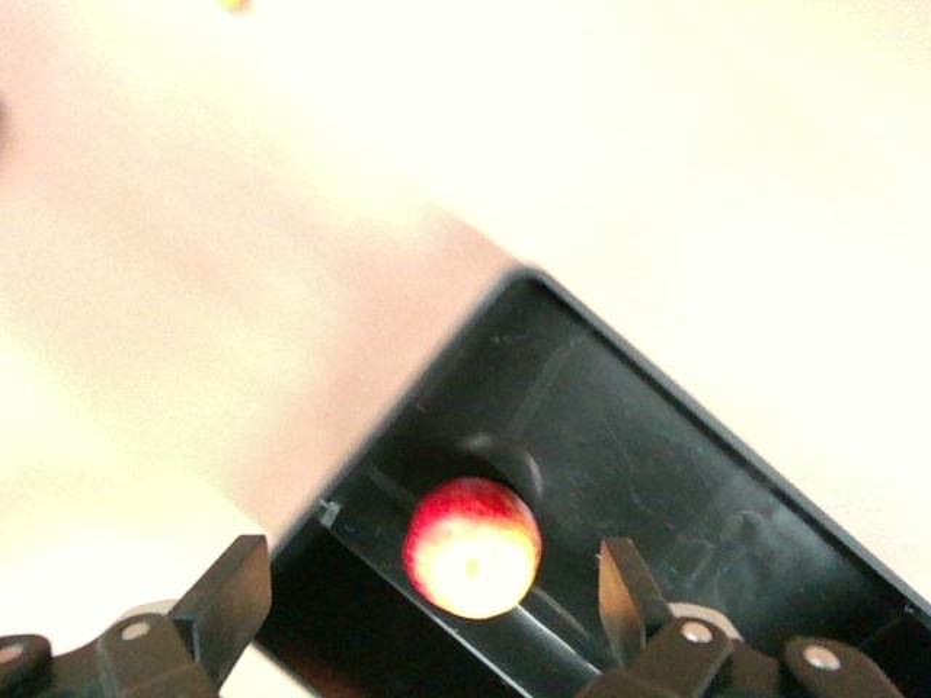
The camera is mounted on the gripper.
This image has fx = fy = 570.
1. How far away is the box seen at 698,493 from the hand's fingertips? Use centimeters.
22.6 cm
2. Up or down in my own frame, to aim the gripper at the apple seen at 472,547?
down
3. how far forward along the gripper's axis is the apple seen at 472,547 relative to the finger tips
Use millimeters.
125 mm
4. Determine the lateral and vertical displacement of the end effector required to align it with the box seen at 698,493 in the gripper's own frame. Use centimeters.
14.6 cm right, 3.5 cm down
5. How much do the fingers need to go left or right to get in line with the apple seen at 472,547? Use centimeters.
1.1 cm right
